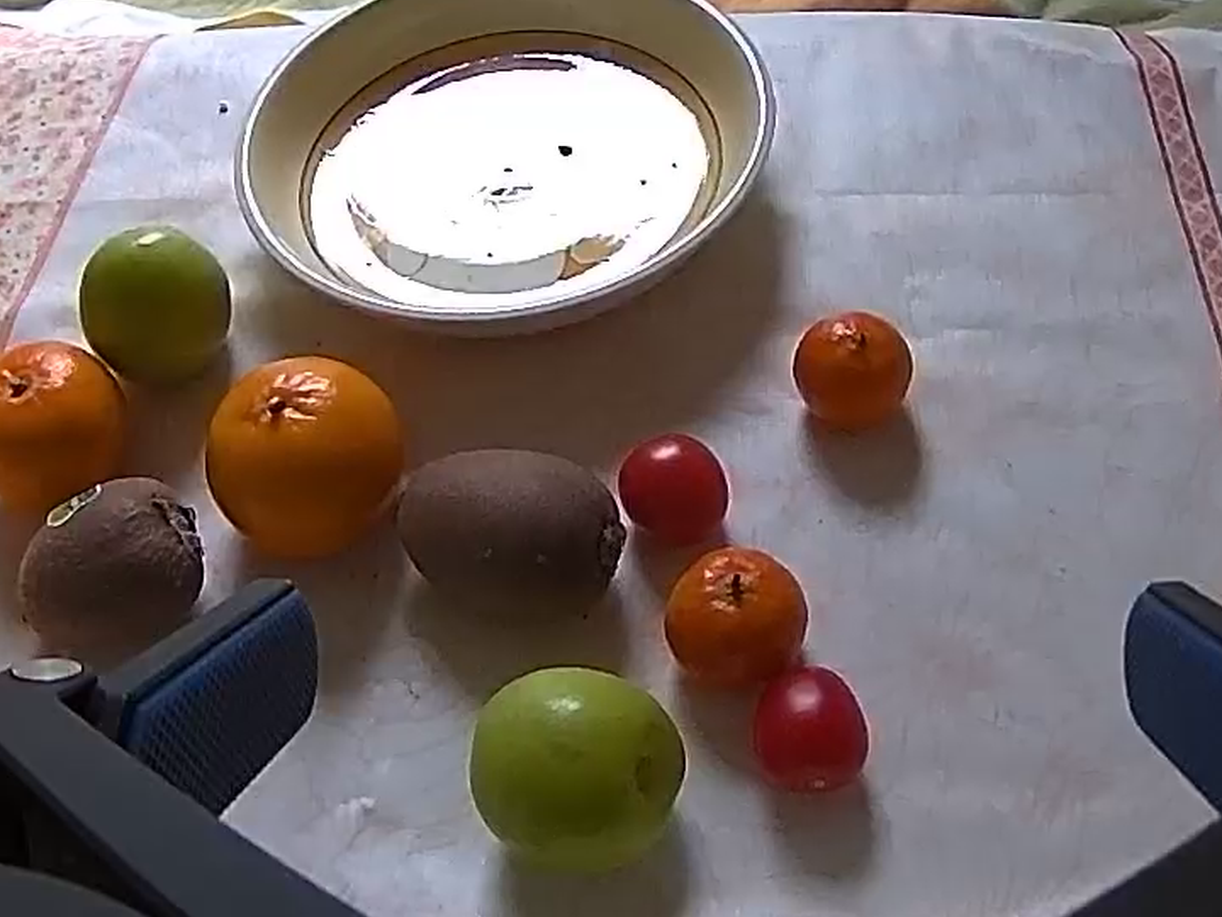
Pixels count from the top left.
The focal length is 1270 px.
1. How long is the kiwi at pixel <508, 534>, as best you can tell? No need to be exact. Use a full sentence.
The length of the kiwi at pixel <508, 534> is about 6 cm.
2. Can you tell me which is farther away, the white bowl or the green apple at pixel <574, 771>? Use a full sentence.
Between the white bowl and the green apple at pixel <574, 771>, the more distant from the lens is the white bowl.
3. Teleop here, how wide is the kiwi at pixel <508, 534> so I can set the jaws? No need to be exact. Use a full sentence.
The kiwi at pixel <508, 534> has a width of 5 cm.
4. What distance separates the kiwi at pixel <508, 534> from the camera? No need to be exact. Use a full sentence.
The scene depth at the kiwi at pixel <508, 534> is 34 cm.
